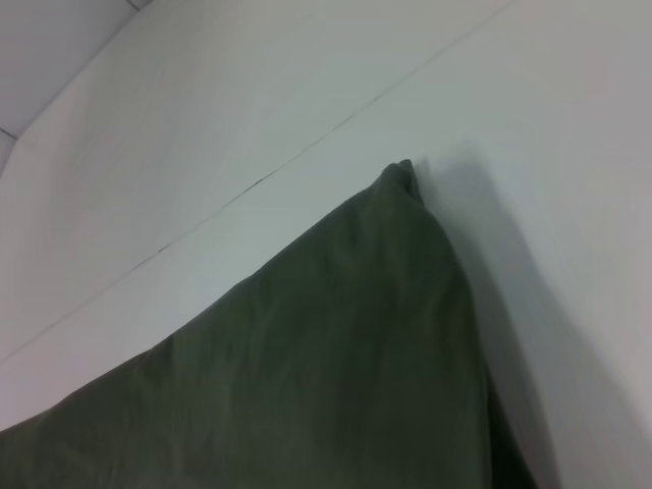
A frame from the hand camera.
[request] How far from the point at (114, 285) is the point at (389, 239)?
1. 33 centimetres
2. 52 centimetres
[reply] 1
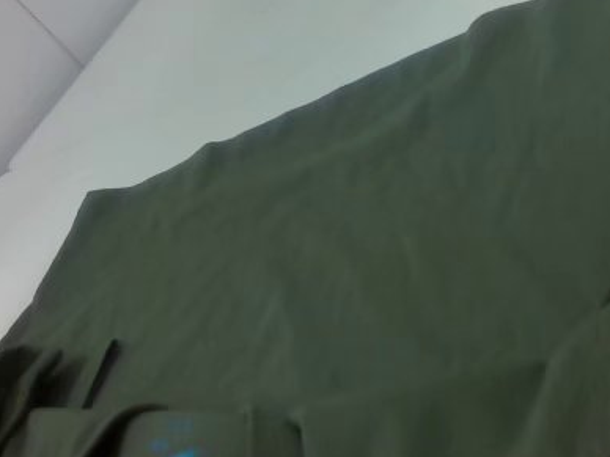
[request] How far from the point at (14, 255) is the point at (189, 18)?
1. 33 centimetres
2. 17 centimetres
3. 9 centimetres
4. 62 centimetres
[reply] 1
